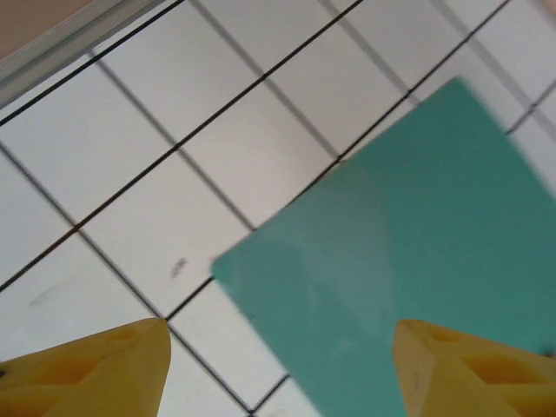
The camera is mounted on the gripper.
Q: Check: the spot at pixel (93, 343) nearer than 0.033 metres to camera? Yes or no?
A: no
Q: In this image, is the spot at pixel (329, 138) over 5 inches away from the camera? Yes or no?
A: yes
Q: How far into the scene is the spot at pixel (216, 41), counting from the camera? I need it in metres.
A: 0.304 metres
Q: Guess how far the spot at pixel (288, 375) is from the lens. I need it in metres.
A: 0.277 metres
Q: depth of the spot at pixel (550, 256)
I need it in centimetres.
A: 33.3 centimetres
